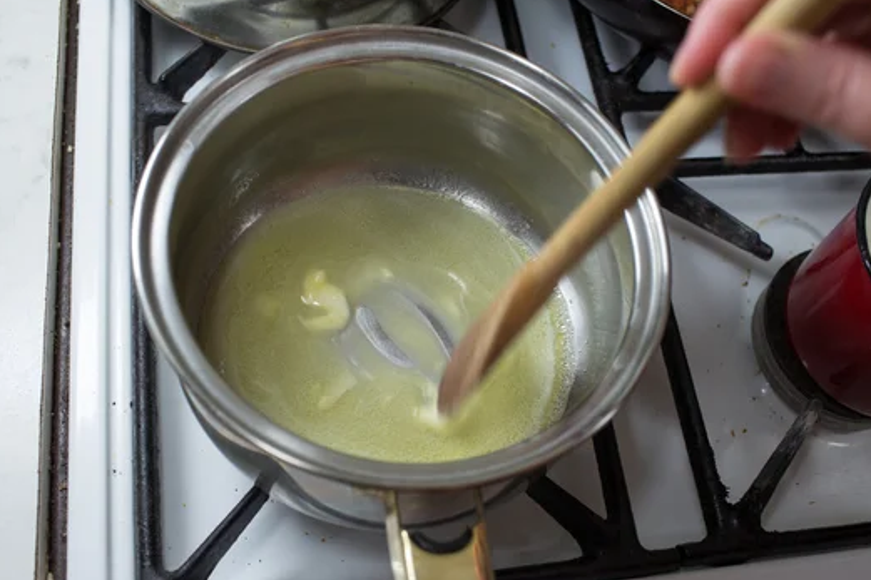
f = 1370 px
The physical width of the saucepan rim located at (366, 52) comes out to 18.0 cm.
From where the picture was taken, the gas burner cap located at (789, 361) is about 53.6 cm away.
The 3D distance between the saucepan rim located at (366, 52) and the gas burner cap located at (789, 361) comes to 20.3 cm.
